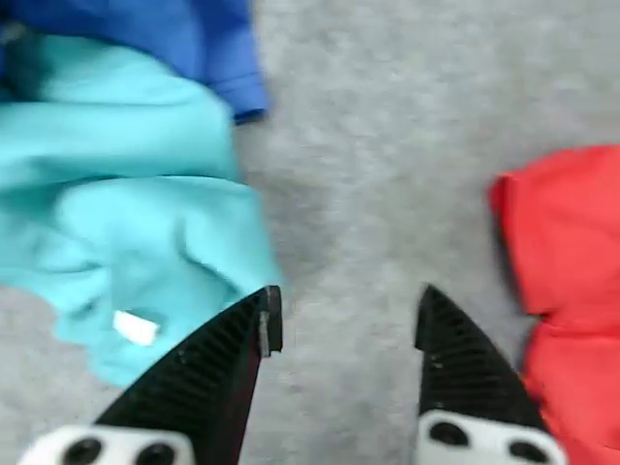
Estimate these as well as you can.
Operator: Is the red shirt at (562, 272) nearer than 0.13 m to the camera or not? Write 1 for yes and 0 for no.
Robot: 0
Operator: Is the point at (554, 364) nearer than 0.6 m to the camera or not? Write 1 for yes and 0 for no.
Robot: 1
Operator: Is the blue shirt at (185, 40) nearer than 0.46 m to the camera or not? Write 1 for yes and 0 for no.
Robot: 1
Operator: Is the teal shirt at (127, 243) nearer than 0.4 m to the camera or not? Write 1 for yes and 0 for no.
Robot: 1
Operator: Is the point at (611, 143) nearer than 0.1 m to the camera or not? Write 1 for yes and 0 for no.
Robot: 0
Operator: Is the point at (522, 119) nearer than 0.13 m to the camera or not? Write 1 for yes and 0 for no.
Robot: 0
